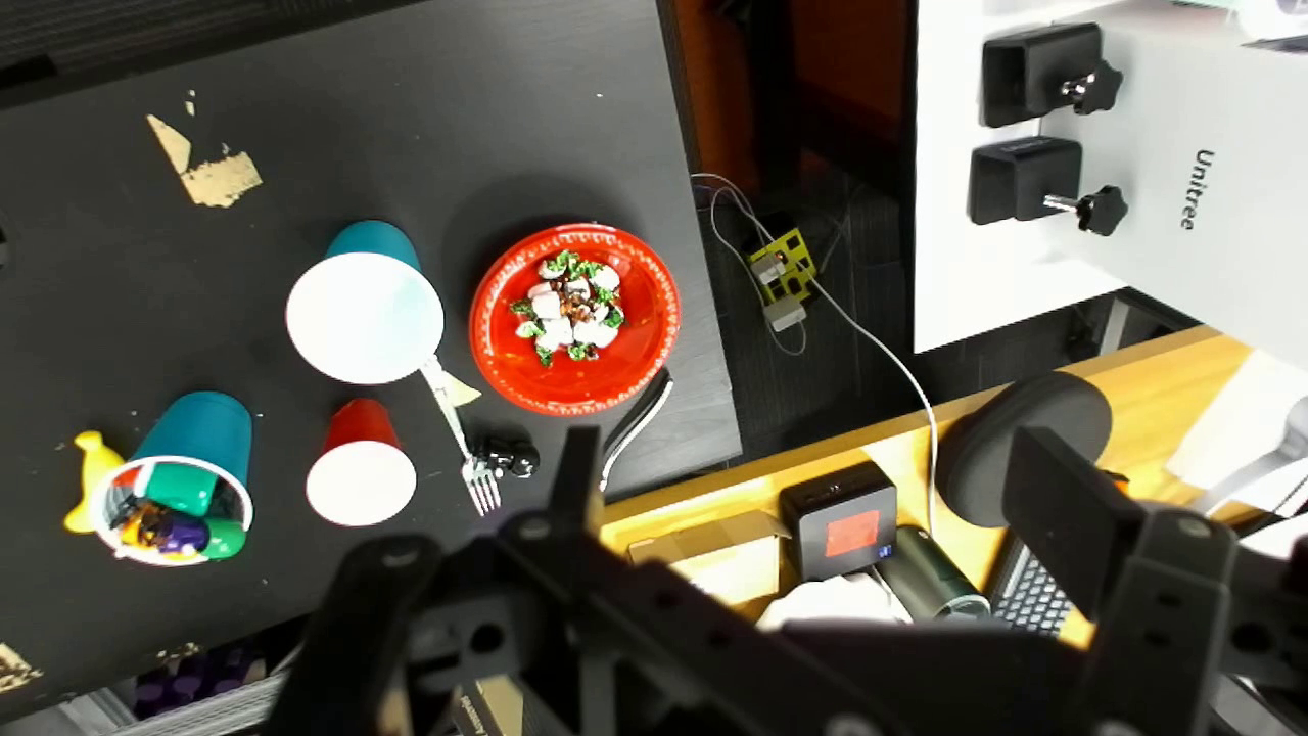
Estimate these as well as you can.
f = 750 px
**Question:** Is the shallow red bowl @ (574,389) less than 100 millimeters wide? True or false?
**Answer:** False

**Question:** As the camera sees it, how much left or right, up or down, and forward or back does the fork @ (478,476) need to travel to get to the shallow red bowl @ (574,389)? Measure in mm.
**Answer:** 103 millimeters right, 89 millimeters up and 62 millimeters back

